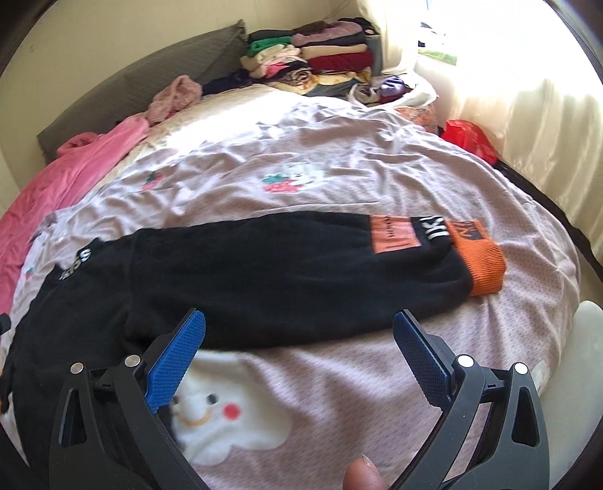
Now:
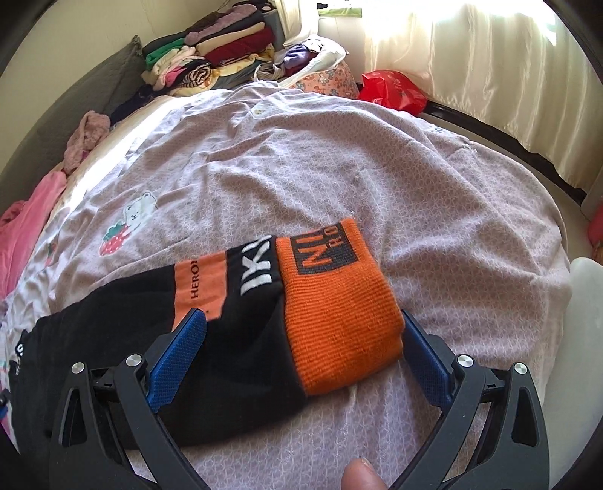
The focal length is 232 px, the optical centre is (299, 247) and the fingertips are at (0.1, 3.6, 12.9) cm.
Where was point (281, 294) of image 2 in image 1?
[452, 244]
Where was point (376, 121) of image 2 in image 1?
[487, 173]
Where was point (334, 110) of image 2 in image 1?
[459, 156]
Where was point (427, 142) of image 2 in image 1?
[511, 194]
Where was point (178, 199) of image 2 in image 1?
[356, 175]
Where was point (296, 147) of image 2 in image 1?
[437, 172]
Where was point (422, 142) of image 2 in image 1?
[510, 193]
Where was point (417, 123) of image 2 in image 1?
[505, 180]
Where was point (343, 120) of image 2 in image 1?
[466, 165]
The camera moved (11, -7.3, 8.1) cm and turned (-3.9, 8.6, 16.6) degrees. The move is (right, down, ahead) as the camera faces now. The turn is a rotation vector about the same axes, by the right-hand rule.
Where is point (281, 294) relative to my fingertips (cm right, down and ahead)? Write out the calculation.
Match in image 1: (452, 244)
Lens distortion: too large to triangulate
Depth ≈ 10.8 cm
Right of the camera = (x − centre x) × depth ÷ focal length = (281 − 299) × 10.8 ÷ 232 = -0.8 cm
Down from the camera = (y − centre y) × depth ÷ focal length = (294 − 247) × 10.8 ÷ 232 = 2.2 cm
From the fingertips = (right, down, depth) − fingertips = (-0.8, 2.2, 10.8) − (0.1, 3.6, 12.9) = (-0.9, -1.4, -2.1) cm
Between the fingers? no
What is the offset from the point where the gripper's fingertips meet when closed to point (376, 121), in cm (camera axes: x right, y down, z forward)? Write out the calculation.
Match in image 1: (487, 173)
Lens distortion: too large to triangulate
Depth ≈ 15.5 cm
Right of the camera ≈ 6.0 cm
Down from the camera ≈ -9.9 cm
From the fingertips = (right, down, depth) − fingertips = (6.0, -9.9, 15.5) − (0.1, 3.6, 12.9) = (5.9, -13.5, 2.6) cm
Between the fingers? no
